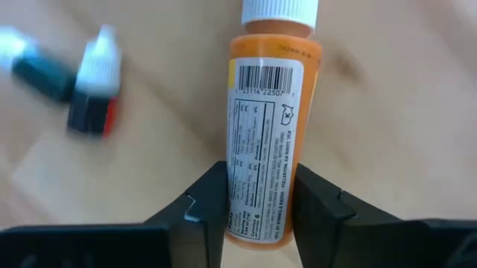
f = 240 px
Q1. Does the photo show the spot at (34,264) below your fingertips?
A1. yes

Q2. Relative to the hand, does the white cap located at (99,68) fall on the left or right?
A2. left

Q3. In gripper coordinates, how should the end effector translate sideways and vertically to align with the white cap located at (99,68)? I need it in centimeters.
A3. left: 7.0 / up: 4.6

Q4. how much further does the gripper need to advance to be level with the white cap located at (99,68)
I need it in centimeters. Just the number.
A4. 1.1

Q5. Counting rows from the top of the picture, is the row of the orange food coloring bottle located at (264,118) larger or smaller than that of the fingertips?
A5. smaller

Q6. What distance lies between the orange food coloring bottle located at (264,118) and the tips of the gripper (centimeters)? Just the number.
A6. 4.2

